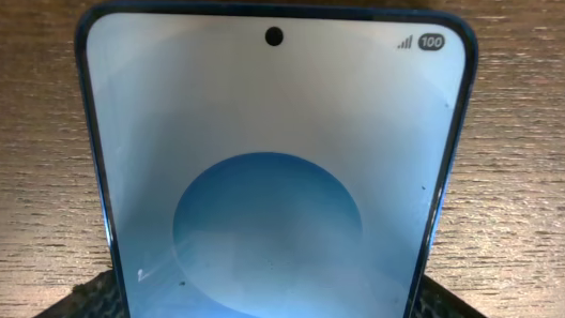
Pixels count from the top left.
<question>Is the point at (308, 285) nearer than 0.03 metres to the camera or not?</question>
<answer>No.</answer>
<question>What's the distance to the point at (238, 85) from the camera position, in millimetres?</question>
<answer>64 millimetres.</answer>
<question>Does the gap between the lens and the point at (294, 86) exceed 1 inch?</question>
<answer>Yes.</answer>
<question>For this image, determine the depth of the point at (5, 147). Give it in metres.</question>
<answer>0.083 metres.</answer>
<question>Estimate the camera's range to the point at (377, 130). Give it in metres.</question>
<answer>0.067 metres.</answer>
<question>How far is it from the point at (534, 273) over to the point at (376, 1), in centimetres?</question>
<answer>8.7 centimetres.</answer>
